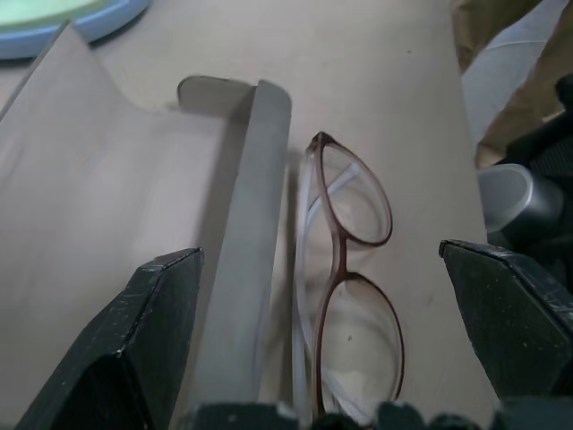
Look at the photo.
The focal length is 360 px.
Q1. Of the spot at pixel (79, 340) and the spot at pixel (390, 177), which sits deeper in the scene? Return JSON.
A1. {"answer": "spot at pixel (390, 177)"}

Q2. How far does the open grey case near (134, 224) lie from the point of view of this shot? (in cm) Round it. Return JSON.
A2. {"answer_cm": 15}

